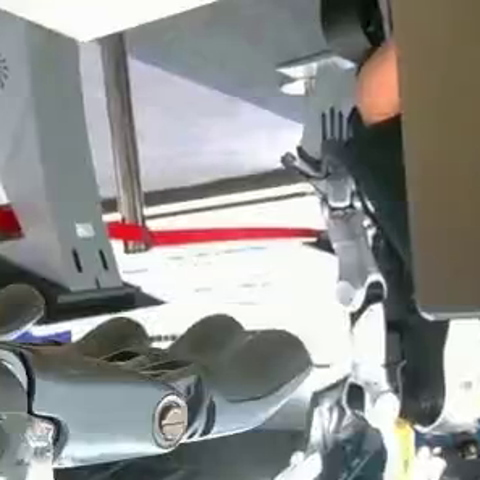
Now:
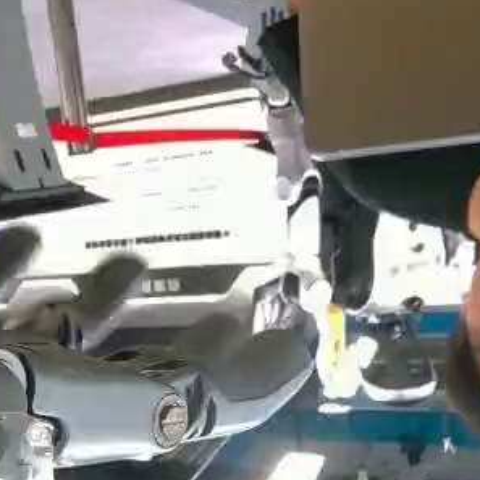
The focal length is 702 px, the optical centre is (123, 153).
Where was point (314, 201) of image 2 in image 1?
[379, 307]
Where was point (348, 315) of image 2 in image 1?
[417, 432]
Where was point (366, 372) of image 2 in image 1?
out of view
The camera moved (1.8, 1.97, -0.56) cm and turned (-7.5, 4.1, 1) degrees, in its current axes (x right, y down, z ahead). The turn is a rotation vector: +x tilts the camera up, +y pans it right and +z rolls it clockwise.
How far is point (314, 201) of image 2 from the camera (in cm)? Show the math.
In image 1: (379, 307)
Lens distortion: small
Corrected for the turn = (379, 307) rotated by (7.5, -4.1, -1) degrees = (321, 207)
Parallax in x = 321 − 314 = 7 px, too small to triangulate
Depth ≈ 189.2 cm
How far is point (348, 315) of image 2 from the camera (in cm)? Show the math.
In image 1: (417, 432)
Lens distortion: small
Corrected for the turn = (417, 432) rotated by (7.5, -4.1, -1) degrees = (353, 320)
Parallax in x = 353 − 348 = 5 px, too small to triangulate
Depth ≈ 195.8 cm
